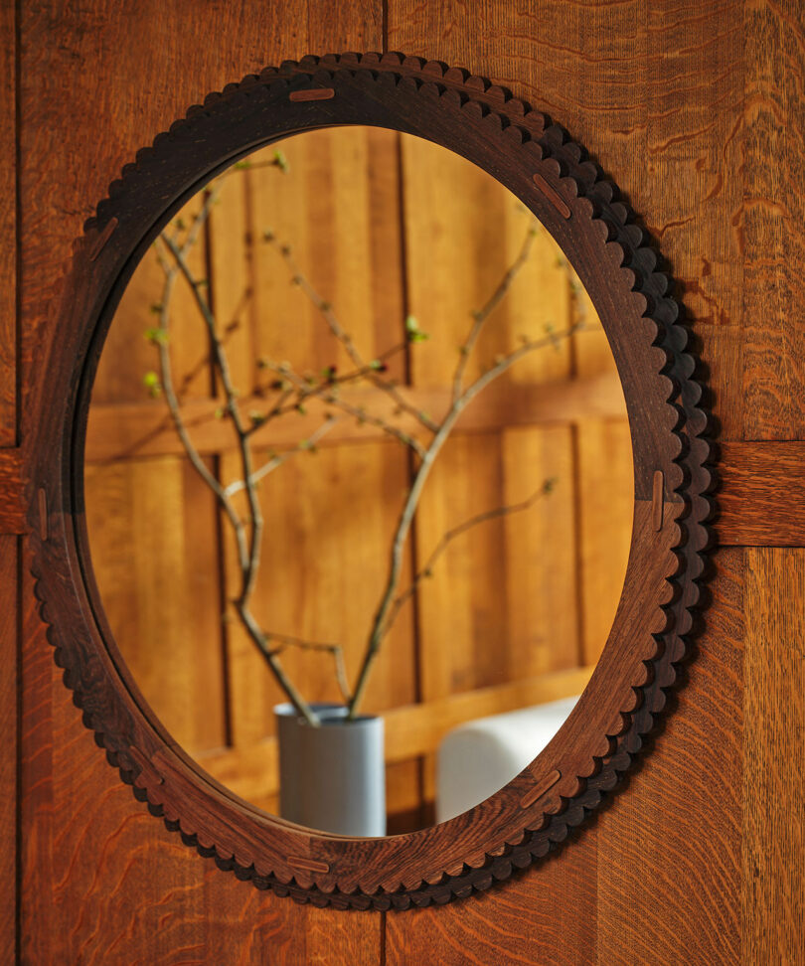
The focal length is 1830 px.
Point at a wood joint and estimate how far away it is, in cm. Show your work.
Location: (657, 500)
Edges: (657, 530), (659, 470)
Span in pixels = sqrt((659 - 657)^2 + (530 - 470)^2) = 60 px
Physical span: about 5.1 cm
Distance from the camera = focal length * physical span / span in pixels = 1830 * 5.1 / 60 = 155.6 cm
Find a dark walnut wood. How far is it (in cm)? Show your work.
Location: (654, 465)
Edges: (374, 54), (403, 906)
Span in pixels = sqrt((403 - 374)^2 + (906 - 54)^2) = 852 px
Physical span: about 77.7 cm
Distance from the camera = focal length * physical span / span in pixels = 1830 * 77.7 / 852 = 166.9 cm
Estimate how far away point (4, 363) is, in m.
1.856
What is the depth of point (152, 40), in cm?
179.1
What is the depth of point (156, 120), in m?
1.788
